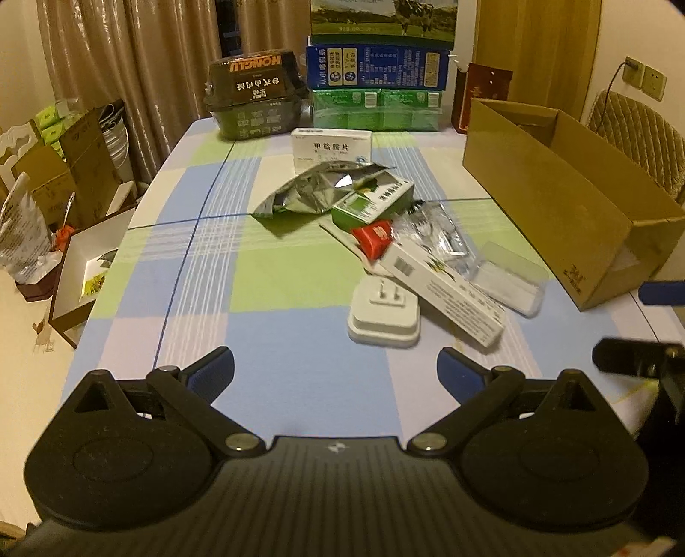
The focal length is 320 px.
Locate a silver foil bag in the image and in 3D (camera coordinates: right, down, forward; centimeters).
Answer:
(313, 193), at (-3.6, -10.5, 38.2)

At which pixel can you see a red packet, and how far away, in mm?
(373, 238), 341 mm

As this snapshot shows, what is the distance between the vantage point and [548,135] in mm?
495

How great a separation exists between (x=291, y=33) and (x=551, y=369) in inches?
43.39

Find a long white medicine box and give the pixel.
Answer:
(443, 291)

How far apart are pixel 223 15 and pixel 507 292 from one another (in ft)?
4.72

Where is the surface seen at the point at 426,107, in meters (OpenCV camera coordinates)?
(0.172, -0.355, 0.580)

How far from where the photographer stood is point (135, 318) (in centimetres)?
29.6

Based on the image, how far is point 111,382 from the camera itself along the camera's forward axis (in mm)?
73

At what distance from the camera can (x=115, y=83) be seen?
2.836 feet

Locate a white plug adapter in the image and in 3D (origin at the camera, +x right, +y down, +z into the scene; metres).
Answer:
(384, 315), at (0.036, 0.030, 0.272)

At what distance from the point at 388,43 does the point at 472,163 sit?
0.921 feet

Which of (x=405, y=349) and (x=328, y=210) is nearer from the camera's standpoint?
(x=405, y=349)

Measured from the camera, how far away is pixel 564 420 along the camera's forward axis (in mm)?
58

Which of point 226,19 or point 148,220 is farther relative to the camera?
point 226,19

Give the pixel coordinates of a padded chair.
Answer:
[638, 129]

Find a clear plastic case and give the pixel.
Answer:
(510,279)

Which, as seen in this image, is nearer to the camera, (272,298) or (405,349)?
(405,349)

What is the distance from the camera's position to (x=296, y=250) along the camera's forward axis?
364mm

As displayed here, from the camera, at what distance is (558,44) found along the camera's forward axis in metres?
0.67

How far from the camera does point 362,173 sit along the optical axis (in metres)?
0.40

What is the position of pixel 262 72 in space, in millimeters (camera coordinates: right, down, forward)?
(-143, -370, 477)

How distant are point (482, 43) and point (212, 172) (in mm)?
949
